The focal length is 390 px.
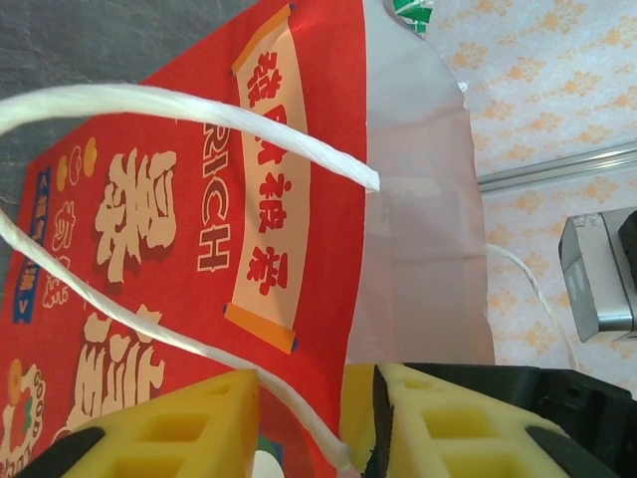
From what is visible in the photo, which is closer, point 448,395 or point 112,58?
point 448,395

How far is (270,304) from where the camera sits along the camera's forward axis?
118 mm

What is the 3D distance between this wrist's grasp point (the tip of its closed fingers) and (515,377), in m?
0.05

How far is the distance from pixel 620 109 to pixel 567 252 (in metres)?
0.70

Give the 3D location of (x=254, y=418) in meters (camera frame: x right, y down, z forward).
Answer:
(-0.013, 0.038, 0.083)

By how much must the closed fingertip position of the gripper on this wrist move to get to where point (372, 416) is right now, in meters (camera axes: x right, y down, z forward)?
(0.017, 0.019, 0.026)

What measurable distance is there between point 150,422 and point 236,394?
15 mm

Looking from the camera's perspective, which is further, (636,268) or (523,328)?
(523,328)

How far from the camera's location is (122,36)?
341mm

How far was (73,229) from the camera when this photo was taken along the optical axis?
0.695ft

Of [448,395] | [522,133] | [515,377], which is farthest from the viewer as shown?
[522,133]

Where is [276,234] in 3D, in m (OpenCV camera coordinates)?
(-0.011, -0.002, 0.119)

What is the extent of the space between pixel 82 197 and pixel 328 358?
0.584 feet

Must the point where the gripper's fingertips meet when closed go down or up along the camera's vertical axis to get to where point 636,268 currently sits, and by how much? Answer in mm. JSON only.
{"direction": "up", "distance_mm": 26}

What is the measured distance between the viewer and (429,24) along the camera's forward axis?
561 millimetres

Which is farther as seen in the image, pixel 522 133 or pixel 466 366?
pixel 522 133

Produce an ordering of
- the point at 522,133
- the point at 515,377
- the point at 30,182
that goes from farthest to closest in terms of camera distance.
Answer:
1. the point at 522,133
2. the point at 30,182
3. the point at 515,377

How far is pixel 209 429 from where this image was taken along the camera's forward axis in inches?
2.50

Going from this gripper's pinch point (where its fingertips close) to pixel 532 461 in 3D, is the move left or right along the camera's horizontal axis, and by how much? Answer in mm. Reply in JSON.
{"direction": "right", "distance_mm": 29}

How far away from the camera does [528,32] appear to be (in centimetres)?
55.2

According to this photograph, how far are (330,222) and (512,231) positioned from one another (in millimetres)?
835

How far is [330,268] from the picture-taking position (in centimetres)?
10.4

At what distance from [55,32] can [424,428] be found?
0.38 meters

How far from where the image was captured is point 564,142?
0.74 meters

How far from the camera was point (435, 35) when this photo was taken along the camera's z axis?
22.74 inches

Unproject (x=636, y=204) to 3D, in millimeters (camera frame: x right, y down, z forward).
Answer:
(583, -64, 700)

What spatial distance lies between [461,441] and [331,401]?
5.0 centimetres
